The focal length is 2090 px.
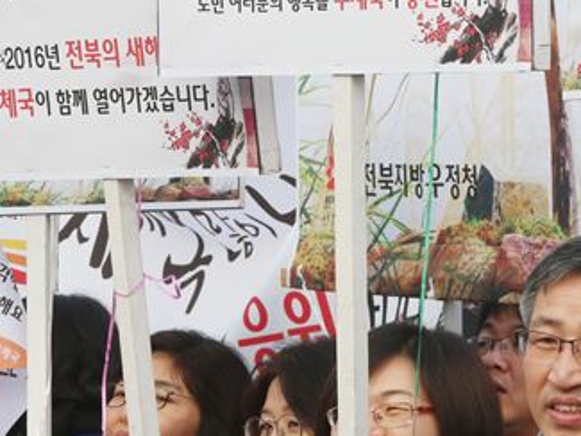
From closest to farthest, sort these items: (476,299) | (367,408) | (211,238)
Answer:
(367,408), (476,299), (211,238)

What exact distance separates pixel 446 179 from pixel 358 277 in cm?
120

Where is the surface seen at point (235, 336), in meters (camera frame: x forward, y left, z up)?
(6.05, 0.16, -0.34)

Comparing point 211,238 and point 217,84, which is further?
point 211,238

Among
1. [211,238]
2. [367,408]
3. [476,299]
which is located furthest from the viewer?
[211,238]

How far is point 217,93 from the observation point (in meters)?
4.61

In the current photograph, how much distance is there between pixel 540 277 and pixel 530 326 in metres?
0.10

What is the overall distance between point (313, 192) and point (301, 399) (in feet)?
2.70

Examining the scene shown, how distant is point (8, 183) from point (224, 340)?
94 centimetres

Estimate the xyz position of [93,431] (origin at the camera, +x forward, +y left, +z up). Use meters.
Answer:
(5.69, 0.53, -0.58)

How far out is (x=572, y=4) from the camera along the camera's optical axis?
12.6ft

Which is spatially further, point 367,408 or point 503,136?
point 503,136

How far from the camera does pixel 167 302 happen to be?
20.2 ft

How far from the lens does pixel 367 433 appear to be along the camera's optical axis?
4.10 meters

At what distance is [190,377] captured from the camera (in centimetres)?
524

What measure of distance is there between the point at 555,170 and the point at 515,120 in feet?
0.54

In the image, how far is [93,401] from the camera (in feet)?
18.5

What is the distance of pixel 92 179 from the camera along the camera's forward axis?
15.8ft

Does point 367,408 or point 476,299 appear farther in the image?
point 476,299

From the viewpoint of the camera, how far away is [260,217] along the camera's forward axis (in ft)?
19.8

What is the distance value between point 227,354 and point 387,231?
1.68 feet

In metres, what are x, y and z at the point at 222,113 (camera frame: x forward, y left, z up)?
(4.61, 0.15, 0.23)

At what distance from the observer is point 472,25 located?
3886 millimetres
